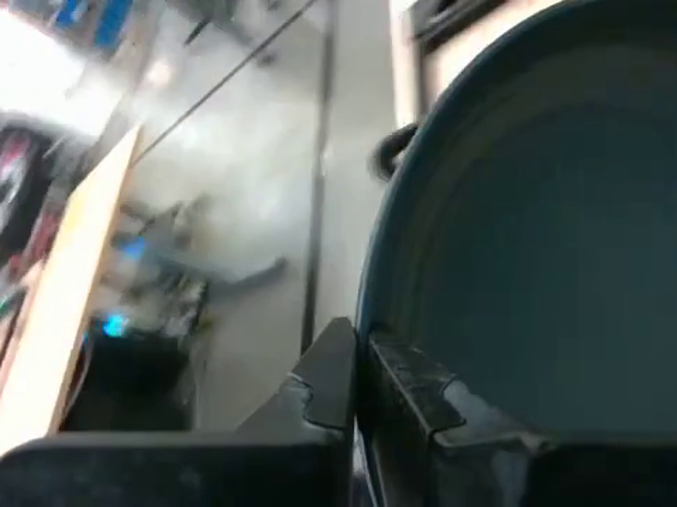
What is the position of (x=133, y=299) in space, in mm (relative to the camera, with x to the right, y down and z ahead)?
(-1346, 301, 2921)

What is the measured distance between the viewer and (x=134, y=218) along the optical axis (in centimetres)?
296.6

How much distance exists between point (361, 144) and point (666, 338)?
1879 mm

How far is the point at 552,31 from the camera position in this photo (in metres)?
0.127

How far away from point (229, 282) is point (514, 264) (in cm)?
213.1

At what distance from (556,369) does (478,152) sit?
71 mm

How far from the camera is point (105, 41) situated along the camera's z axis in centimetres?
410.0

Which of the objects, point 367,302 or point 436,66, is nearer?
point 367,302

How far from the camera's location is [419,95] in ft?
1.707

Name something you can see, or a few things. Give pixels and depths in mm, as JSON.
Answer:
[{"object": "plate", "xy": [581, 224], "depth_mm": 146}]

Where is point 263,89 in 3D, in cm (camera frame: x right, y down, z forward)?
(-47.6, -102.9, 284.7)

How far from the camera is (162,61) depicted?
445.8 centimetres

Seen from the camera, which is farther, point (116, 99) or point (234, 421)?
point (116, 99)

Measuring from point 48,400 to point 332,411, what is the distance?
155.0 centimetres

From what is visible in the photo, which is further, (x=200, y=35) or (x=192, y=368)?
(x=200, y=35)

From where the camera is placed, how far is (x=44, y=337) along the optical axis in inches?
61.66

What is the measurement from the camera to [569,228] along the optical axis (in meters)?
0.145

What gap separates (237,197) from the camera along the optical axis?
2592mm
